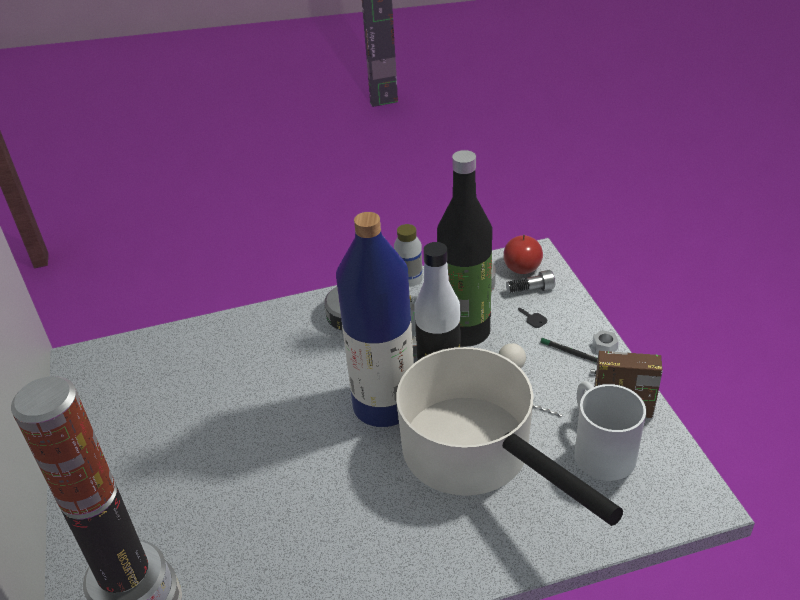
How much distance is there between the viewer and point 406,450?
1107 millimetres

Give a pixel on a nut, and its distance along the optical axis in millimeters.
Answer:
(606, 338), 1280 millimeters

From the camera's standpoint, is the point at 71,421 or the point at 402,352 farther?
the point at 402,352

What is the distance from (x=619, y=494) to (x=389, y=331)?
13.66 inches

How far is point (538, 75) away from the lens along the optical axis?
3461 mm

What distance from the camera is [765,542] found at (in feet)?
5.959

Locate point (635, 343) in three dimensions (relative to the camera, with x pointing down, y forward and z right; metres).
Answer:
(0.113, 2.284, 0.613)

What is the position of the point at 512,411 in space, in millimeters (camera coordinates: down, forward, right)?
(149, 1176, 151)

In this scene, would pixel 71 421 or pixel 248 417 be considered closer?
pixel 71 421

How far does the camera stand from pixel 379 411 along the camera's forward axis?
116.3 cm

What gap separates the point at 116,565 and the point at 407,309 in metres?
0.440

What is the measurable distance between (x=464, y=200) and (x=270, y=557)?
509 mm

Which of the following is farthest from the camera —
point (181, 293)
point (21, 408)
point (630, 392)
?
point (181, 293)

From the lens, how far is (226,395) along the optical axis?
1243 mm

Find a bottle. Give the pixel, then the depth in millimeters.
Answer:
[410,252], 1363 millimeters

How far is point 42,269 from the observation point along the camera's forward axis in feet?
8.737

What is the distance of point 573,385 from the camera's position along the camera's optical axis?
1223mm

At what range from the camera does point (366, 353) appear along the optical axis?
3.596 feet

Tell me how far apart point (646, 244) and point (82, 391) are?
1.812 metres
